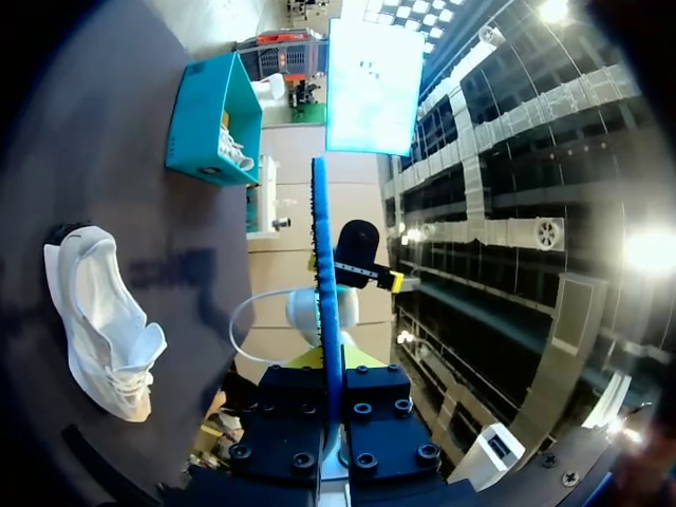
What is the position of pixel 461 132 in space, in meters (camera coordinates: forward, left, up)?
(4.201, -3.063, 3.089)

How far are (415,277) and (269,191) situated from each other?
6239mm

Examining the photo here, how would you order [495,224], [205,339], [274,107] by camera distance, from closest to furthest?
[205,339]
[495,224]
[274,107]

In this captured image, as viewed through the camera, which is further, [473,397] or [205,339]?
[473,397]

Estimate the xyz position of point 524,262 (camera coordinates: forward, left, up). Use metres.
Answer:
(3.343, -3.830, -0.076)

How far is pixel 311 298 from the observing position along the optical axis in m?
0.520

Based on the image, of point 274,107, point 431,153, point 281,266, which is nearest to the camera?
point 281,266

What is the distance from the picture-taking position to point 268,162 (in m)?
1.809

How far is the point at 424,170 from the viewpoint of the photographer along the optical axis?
5.978 metres

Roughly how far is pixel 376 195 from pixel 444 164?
3.962m

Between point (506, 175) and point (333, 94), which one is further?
point (506, 175)

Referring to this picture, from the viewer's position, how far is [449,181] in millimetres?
5252

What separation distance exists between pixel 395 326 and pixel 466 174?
18.146ft

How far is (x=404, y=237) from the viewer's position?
7.528 meters

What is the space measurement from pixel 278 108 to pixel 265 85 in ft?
13.848

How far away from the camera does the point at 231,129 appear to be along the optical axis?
2.201ft

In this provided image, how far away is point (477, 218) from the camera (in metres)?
4.294

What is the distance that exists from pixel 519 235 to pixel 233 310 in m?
4.673

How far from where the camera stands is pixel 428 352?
6.001 m

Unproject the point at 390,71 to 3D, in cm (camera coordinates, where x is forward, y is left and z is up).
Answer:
(106.5, -36.2, 124.8)

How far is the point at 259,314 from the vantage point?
2.229 metres

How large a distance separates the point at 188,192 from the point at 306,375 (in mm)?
581

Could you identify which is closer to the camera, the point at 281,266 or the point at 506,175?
the point at 281,266
